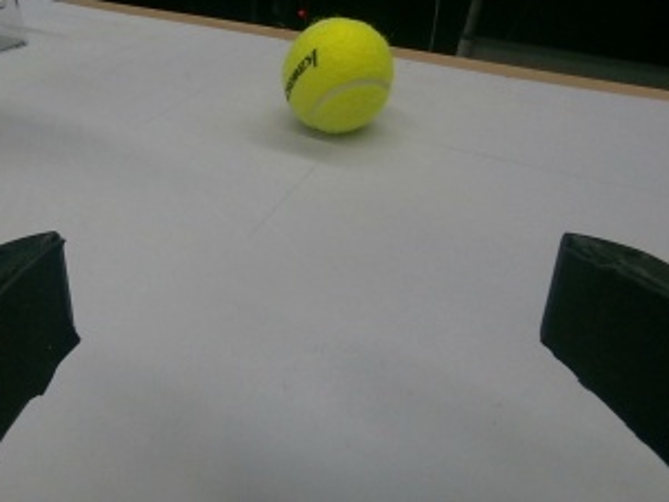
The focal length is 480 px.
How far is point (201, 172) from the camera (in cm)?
26.4
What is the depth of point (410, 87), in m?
0.37
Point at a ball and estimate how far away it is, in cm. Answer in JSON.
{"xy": [338, 74], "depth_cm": 25.8}
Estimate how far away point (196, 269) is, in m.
0.20
